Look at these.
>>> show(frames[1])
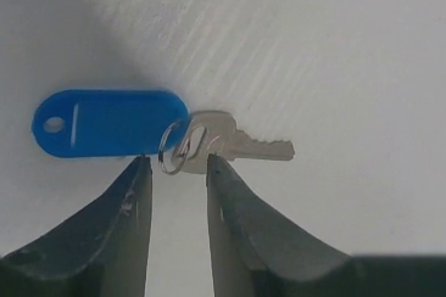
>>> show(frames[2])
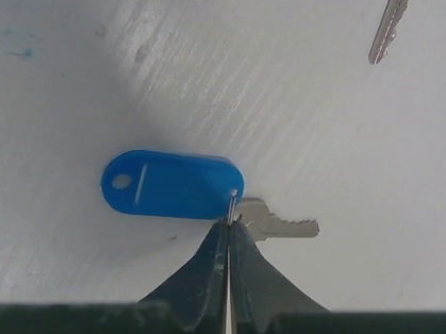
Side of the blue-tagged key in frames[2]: left.
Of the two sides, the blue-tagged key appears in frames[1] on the left.
